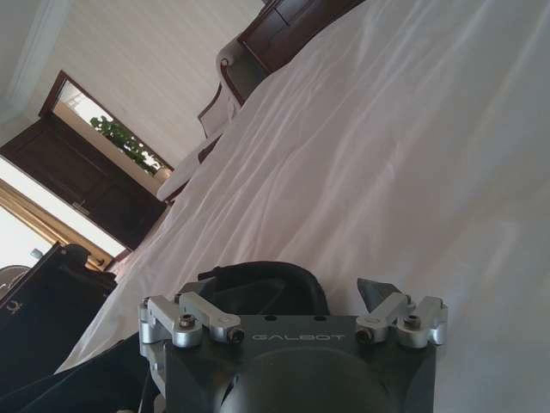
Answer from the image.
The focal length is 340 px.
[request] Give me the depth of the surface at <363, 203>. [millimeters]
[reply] 297 mm, roughly.
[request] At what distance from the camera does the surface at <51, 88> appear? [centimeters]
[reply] 404.0 cm or so.
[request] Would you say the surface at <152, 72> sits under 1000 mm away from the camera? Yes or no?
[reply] no
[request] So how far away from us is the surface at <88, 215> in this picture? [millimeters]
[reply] The depth is 4354 mm.
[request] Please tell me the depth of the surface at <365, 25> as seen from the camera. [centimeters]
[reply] Close to 76.6 cm.
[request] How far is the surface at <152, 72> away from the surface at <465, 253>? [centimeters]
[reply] The distance is about 397.7 cm.
